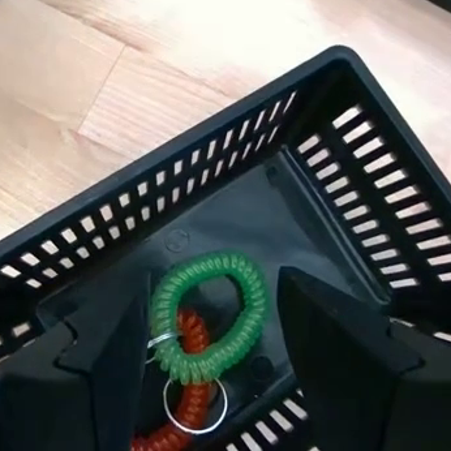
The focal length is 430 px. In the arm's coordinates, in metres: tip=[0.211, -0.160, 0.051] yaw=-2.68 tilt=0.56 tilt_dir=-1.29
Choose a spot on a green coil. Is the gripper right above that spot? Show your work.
Green coil: at (207, 313)
Going straight down, the gripper lands at: (190, 289)
Offset right in the image ≈ 0.008 m
Offset up in the image ≈ -0.008 m
Image right, in the arm's axes = (cos(yaw), sin(yaw)) = (cos(-2.68), sin(-2.68)) = (-0.895, -0.445)
Image up, in the arm's axes = (-sin(yaw), cos(yaw)) = (0.445, -0.895)
Move = offset right × image right + offset up × image up = 0.008 × (-0.895, -0.445) + (-0.008) × (0.445, -0.895) = (-0.011, 0.004) m
Goal = tip + move = (0.211, -0.160) + (-0.011, 0.004) = (0.200, -0.156) m
Length of the move = √((-0.011)² + 0.004²) = 0.012 m
Lined up (within 0.02 m)? 0.012 < 0.02, so yes
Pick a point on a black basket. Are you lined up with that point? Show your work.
Black basket: at (377, 189)
Going straight down, the gripper lands at: (190, 289)
Offset right in the image ≈ 0.068 m
Offset up in the image ≈ 0.038 m
Image right, in the arm's axes = (cos(yaw), sin(yaw)) = (cos(-2.68), sin(-2.68)) = (-0.895, -0.445)
Image up, in the arm's axes = (-sin(yaw), cos(yaw)) = (0.445, -0.895)
Move = offset right × image right + offset up × image up = 0.068 × (-0.895, -0.445) + 0.038 × (0.445, -0.895) = (-0.044, -0.064) m
Goal = tip + move = (0.211, -0.160) + (-0.044, -0.064) = (0.167, -0.224) m
Length of the move = √((-0.044)² + (-0.064)²) = 0.078 m
Lined up (within 0.02 m)? 0.078 ≥ 0.02, so no
